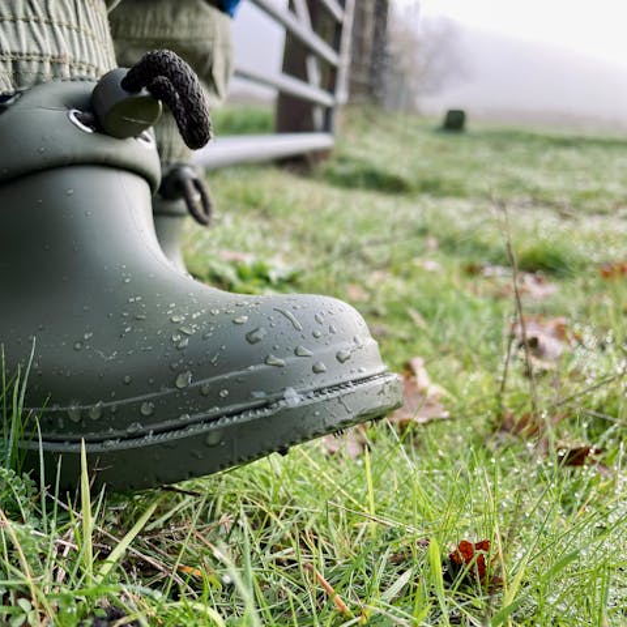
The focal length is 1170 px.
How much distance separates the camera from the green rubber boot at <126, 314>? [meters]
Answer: Maybe 0.458 meters.
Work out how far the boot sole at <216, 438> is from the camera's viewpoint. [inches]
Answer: The depth is 16.3 inches.
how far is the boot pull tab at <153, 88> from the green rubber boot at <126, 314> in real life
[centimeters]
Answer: Looks like 9.0 centimeters.
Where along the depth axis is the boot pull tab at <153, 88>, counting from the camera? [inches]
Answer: It's 18.2 inches away.
